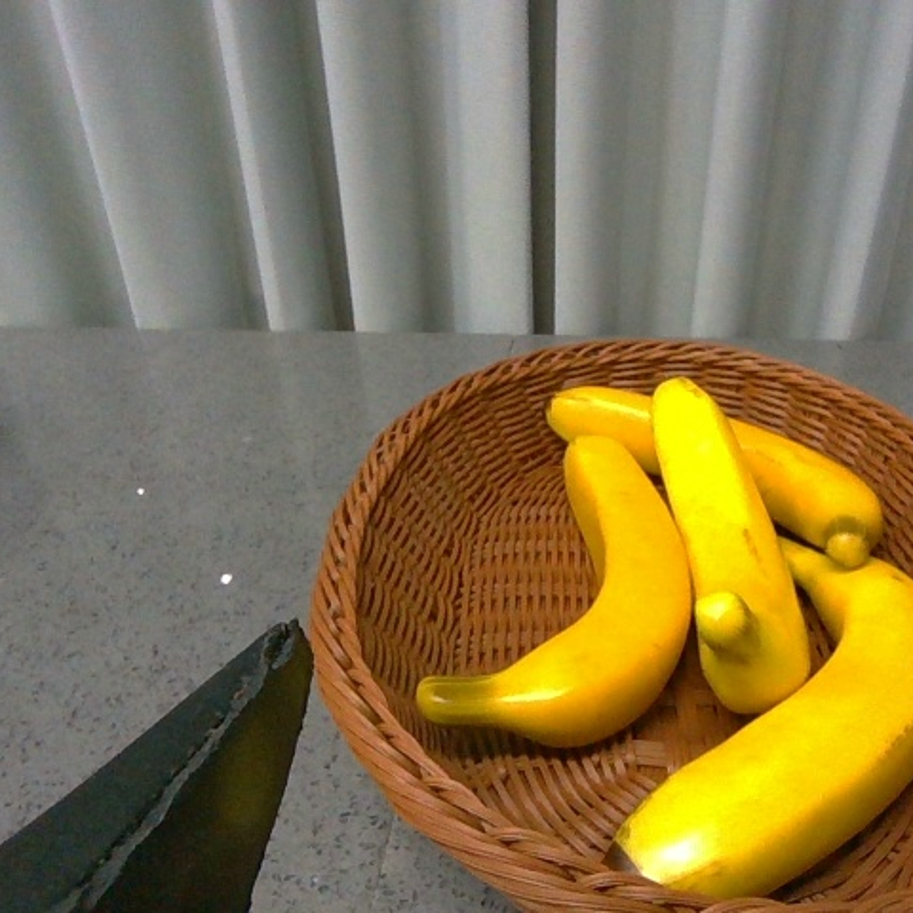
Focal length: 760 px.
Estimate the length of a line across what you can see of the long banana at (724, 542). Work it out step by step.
Physical size ≈ 3.5 cm
Edges: (687, 551), (774, 532)
Size in the image = √((774 − 687)² + (551 − 532)²) = 89 px
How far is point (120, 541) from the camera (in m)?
0.386
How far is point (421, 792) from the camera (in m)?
0.185
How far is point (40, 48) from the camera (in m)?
0.558
